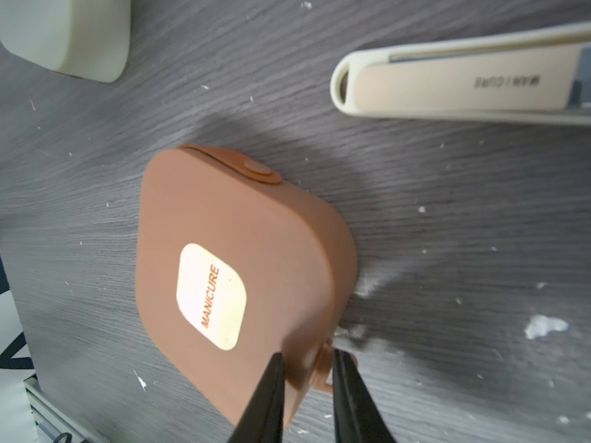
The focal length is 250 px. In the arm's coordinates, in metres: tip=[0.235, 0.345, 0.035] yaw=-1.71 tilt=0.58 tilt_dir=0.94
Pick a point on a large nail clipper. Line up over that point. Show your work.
Large nail clipper: at (495, 81)
Going straight down, the gripper lands at: (346, 328)
Error right in the image ≈ 0.044 m
Error up in the image ≈ 0.088 m
Image right, in the arm's axes = (cos(yaw), sin(yaw)) = (cos(-1.71), sin(-1.71)) = (-0.139, -0.990)
Image up, in the arm's axes = (-sin(yaw), cos(yaw)) = (0.990, -0.139)
Move = error right × image right + error up × image up = 0.044 × (-0.139, -0.990) + 0.088 × (0.990, -0.139) = (0.081, -0.056) m
Goal = tip + move = (0.235, 0.345) + (0.081, -0.056) = (0.316, 0.289) m
Distance to move = √(0.081² + (-0.056)²) = 0.098 m
Lined up before the move (within 0.02 m)? 0.098 ≥ 0.02, so no
